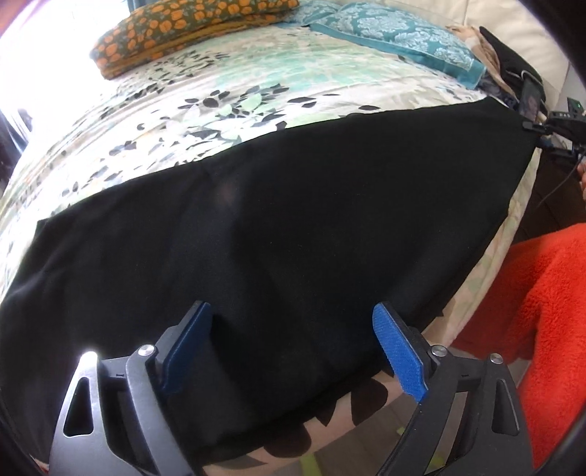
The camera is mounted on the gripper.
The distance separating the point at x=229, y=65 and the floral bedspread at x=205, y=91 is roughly 0.166 m.
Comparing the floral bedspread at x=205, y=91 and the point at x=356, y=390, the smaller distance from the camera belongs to the point at x=356, y=390.
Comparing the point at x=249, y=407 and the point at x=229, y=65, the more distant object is the point at x=229, y=65.
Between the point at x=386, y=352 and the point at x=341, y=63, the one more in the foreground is the point at x=386, y=352.
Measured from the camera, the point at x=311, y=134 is 0.174 m away.
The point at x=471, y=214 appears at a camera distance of 0.141 m.
